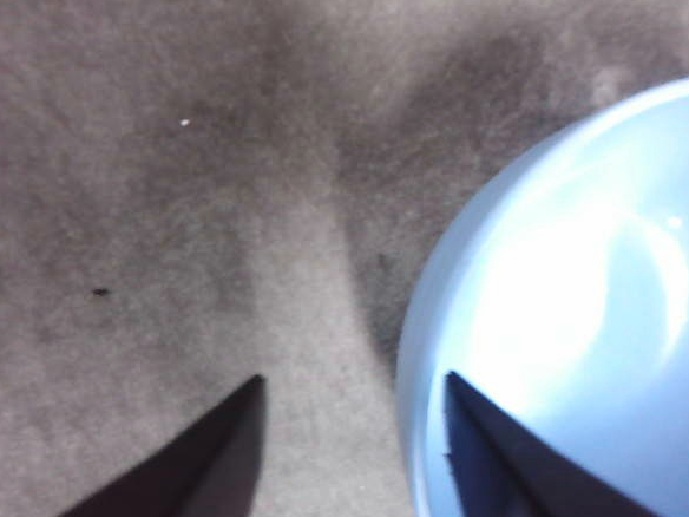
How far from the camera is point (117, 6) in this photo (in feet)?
0.425

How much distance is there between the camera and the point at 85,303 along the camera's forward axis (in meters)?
0.138

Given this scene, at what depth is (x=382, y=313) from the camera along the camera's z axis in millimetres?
155

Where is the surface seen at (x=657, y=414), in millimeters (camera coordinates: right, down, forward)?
(93, 46, 158)

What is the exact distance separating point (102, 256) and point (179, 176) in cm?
2.8

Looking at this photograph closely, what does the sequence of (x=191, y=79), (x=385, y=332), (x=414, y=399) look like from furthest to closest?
(x=385, y=332) → (x=191, y=79) → (x=414, y=399)

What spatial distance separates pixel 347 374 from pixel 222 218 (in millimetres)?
57

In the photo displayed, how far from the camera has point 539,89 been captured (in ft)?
0.506

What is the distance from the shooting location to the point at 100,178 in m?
0.134

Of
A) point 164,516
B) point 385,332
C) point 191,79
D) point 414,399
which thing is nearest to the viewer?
point 164,516

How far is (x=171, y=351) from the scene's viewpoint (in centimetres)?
14.4

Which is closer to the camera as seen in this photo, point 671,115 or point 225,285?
point 671,115

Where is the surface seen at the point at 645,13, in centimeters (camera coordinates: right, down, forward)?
(8.9, -7.2, 15.7)

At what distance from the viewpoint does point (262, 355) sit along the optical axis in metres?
0.149

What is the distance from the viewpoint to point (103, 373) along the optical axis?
0.141 m

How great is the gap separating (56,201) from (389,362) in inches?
3.86

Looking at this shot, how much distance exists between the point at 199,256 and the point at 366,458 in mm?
77

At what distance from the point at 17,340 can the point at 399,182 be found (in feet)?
0.349

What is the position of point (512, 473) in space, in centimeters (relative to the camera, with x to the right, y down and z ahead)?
(2.5, 3.2, 7.9)

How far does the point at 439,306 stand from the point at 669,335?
10.3 centimetres

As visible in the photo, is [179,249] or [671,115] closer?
[671,115]

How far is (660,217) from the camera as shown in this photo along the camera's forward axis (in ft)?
0.485
